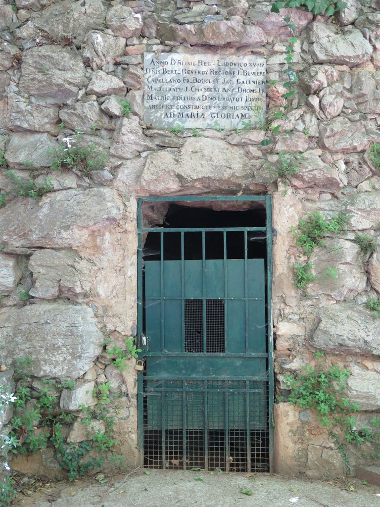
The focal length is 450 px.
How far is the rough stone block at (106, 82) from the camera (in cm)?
383.8
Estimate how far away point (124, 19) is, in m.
3.85
